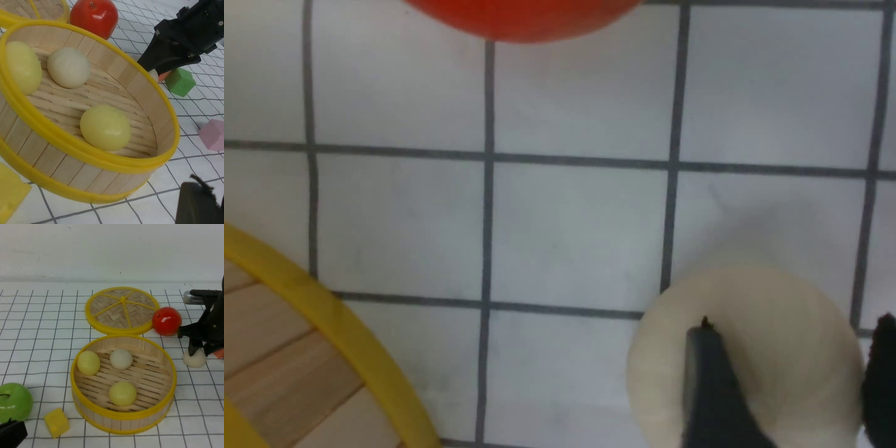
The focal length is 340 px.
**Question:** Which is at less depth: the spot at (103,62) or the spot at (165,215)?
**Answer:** the spot at (165,215)

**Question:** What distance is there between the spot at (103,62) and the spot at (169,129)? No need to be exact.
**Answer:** 13 centimeters

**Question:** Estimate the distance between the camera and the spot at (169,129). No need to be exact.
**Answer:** 41 centimeters

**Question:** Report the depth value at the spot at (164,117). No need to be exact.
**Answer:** 43 centimeters

